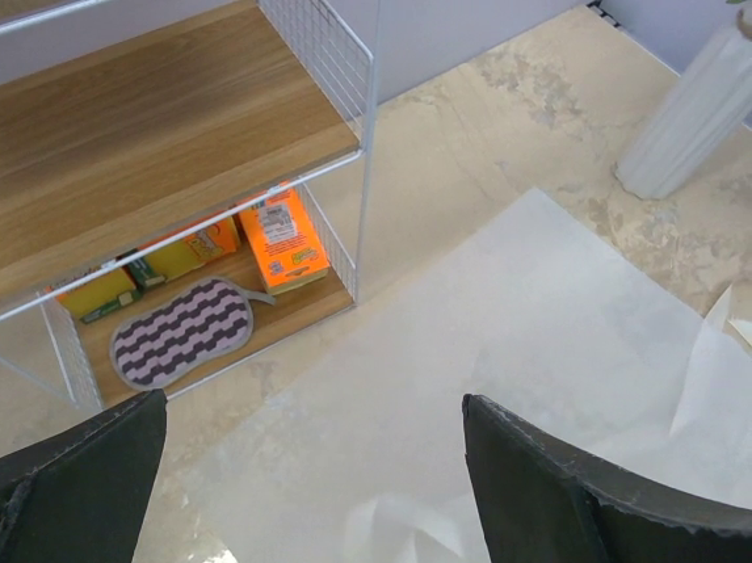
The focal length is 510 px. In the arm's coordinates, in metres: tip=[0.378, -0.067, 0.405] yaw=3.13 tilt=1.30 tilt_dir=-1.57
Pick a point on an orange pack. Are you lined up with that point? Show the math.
Orange pack: at (284, 239)
Where the gripper would land if it went straight down: (336, 519)
Gap right in the picture ≈ -0.057 m
Gap up in the picture ≈ 0.281 m
Picture right, in the arm's axes = (cos(yaw), sin(yaw)) = (cos(3.13), sin(3.13)) = (-1.000, 0.012)
Picture up, in the arm's axes = (-sin(yaw), cos(yaw)) = (-0.012, -1.000)
Move = gap right × picture right + gap up × picture up = -0.057 × (-1.000, 0.012) + 0.281 × (-0.012, -1.000) = (0.054, -0.282) m
Goal = tip + move = (0.378, -0.067) + (0.054, -0.282) = (0.432, -0.349) m
Distance to move = √(0.054² + (-0.282)²) = 0.287 m
Lined up (within 0.02 m)? 0.287 ≥ 0.02, so no
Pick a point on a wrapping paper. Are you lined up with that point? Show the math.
Wrapping paper: at (336, 495)
Where the gripper would land if it went straight down: (336, 519)
Gap right in the picture ≈ 0.000 m
Gap up in the picture ≈ 0.023 m
Picture right, in the arm's axes = (cos(yaw), sin(yaw)) = (cos(3.13), sin(3.13)) = (-1.000, 0.012)
Picture up, in the arm's axes = (-sin(yaw), cos(yaw)) = (-0.012, -1.000)
Move = gap right × picture right + gap up × picture up = 0.000 × (-1.000, 0.012) + 0.023 × (-0.012, -1.000) = (0.000, -0.023) m
Goal = tip + move = (0.378, -0.067) + (0.000, -0.023) = (0.378, -0.090) m
Distance to move = √(0.000² + (-0.023)²) = 0.023 m
Lined up (within 0.02 m)? 0.023 ≥ 0.02, so no
